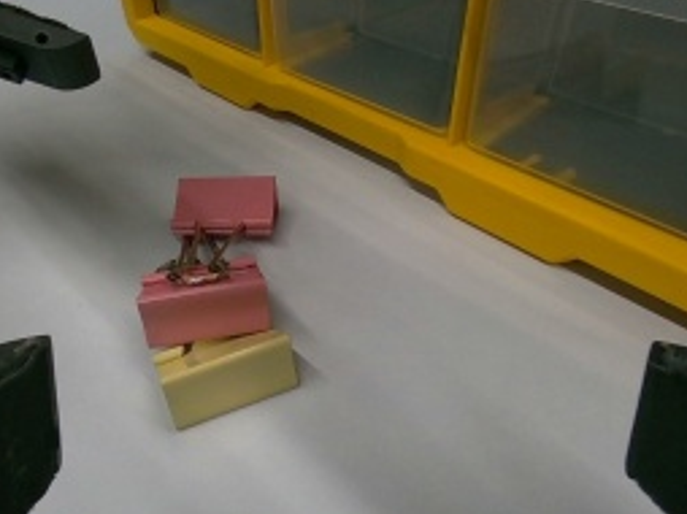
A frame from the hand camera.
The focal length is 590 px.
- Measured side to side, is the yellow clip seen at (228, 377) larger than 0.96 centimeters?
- Yes.
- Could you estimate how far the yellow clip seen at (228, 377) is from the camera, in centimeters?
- The depth is 18 centimeters.
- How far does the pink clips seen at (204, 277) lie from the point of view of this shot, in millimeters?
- The pink clips seen at (204, 277) sits about 195 millimeters away.
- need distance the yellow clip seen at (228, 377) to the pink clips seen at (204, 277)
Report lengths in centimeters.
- Roughly 4 centimeters in a straight line.
